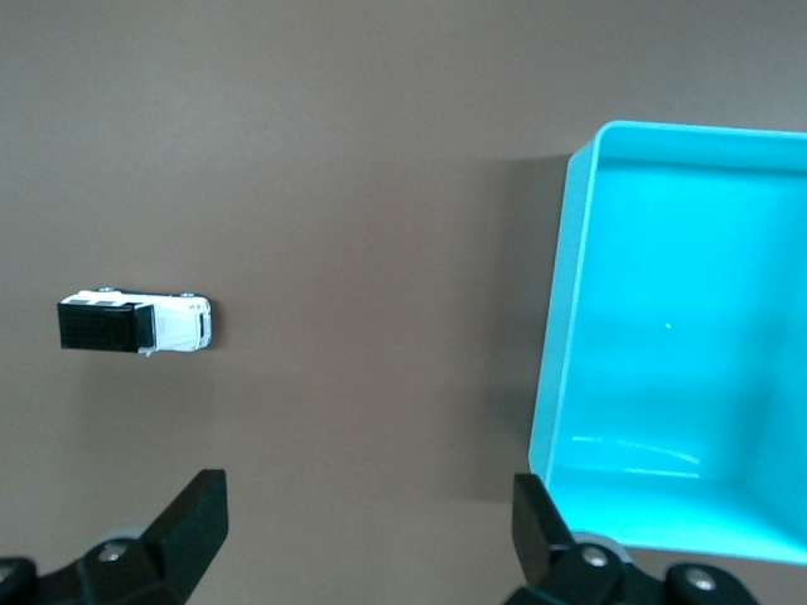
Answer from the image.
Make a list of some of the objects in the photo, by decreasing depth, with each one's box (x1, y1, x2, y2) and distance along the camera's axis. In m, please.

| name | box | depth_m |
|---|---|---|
| blue plastic bin | [530, 122, 807, 563] | 0.469 |
| white toy truck | [58, 287, 212, 355] | 0.418 |

